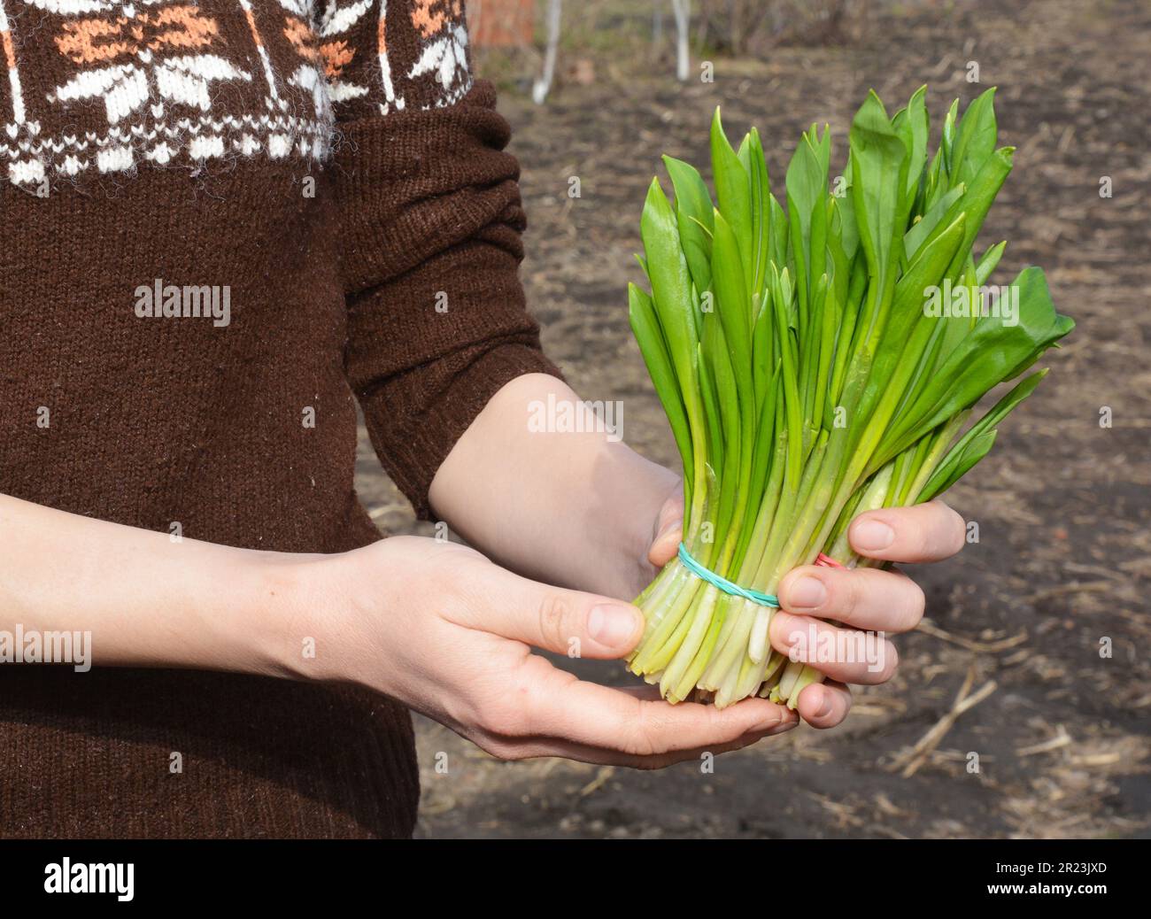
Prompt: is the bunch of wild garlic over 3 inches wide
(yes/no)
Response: Yes

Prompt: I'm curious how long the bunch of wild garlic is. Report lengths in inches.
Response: 8.9 inches

